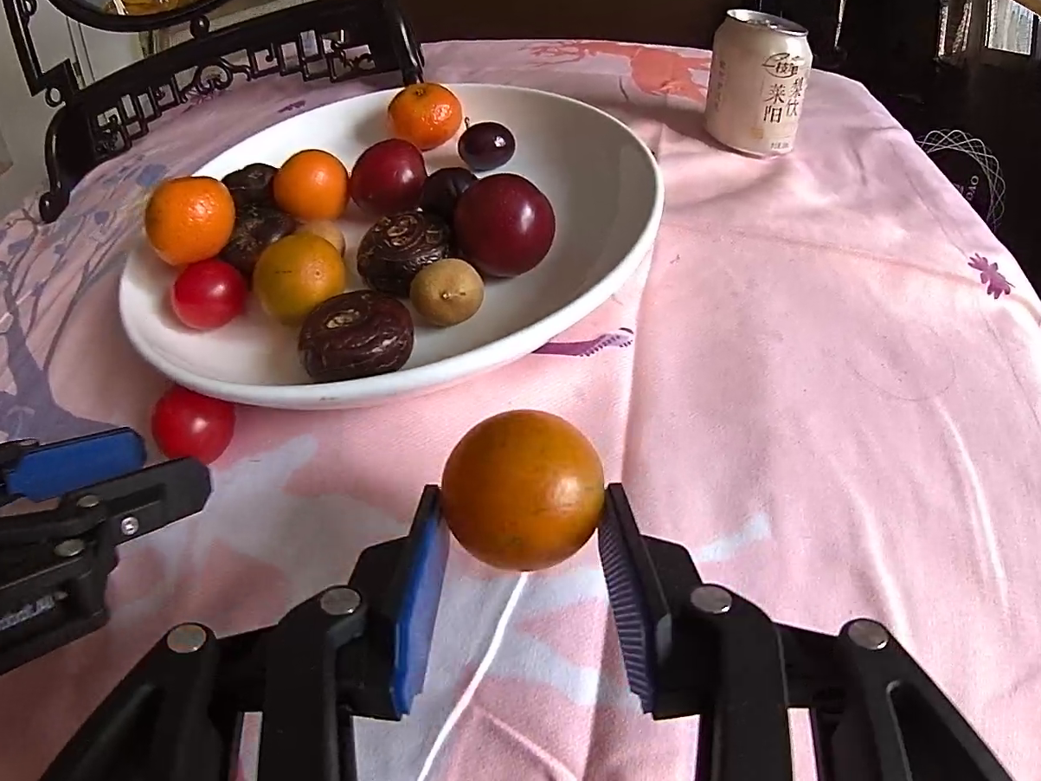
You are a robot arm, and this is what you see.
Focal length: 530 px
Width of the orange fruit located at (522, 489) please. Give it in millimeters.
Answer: 35 millimeters.
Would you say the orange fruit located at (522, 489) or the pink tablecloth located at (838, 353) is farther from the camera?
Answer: The pink tablecloth.
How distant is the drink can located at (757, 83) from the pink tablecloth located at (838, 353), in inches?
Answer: 7.3 inches.
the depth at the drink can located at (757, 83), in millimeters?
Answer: 269 millimeters.
